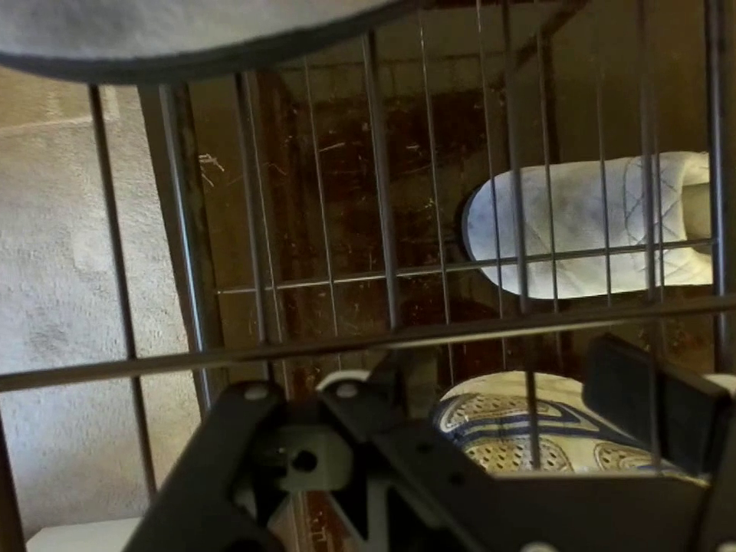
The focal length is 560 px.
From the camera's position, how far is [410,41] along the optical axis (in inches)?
16.51

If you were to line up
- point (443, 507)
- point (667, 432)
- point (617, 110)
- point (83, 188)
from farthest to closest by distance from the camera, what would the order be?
point (83, 188) > point (617, 110) > point (667, 432) > point (443, 507)

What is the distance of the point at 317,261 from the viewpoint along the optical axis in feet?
1.443

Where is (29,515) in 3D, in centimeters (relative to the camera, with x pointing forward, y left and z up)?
(127.7, 73.4, -52.2)

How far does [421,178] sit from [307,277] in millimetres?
117

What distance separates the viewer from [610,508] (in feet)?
0.281

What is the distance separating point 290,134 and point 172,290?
87.3cm

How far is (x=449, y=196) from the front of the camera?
1.407 feet

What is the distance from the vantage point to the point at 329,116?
0.430m

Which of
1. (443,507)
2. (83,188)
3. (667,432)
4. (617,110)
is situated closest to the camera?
(443,507)

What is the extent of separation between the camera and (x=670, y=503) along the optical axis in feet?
0.282

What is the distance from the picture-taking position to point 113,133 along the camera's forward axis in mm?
1185

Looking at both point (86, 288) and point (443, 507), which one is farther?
point (86, 288)

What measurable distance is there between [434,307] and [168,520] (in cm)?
37.3

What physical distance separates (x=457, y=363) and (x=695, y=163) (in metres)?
0.224

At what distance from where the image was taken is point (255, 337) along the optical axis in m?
0.446

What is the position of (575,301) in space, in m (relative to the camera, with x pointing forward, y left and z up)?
(0.429, -0.162, -0.020)

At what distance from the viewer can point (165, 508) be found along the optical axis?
88 millimetres

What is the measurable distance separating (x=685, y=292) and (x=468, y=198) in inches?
7.38

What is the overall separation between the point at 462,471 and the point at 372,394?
0.116 feet

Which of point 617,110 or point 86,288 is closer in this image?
point 617,110

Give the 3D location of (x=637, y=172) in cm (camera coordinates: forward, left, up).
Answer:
(35.9, -17.7, 6.8)

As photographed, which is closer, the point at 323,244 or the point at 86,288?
the point at 323,244
